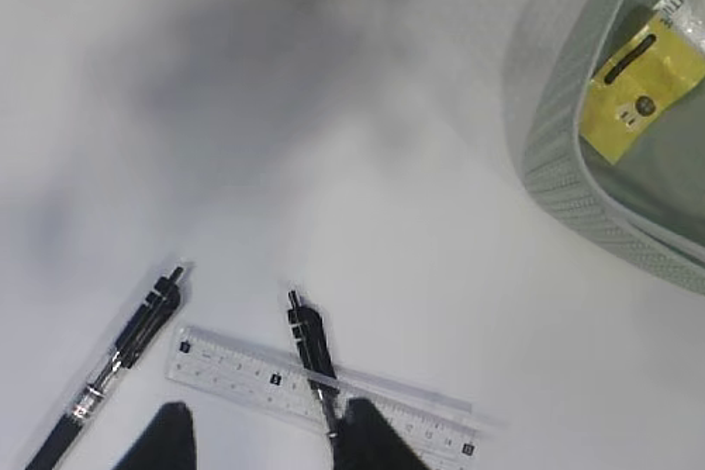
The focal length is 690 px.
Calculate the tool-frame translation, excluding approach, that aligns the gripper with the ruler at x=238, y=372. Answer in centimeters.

left 0.9 / down 12.0

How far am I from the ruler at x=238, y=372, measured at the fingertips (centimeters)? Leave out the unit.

23.7

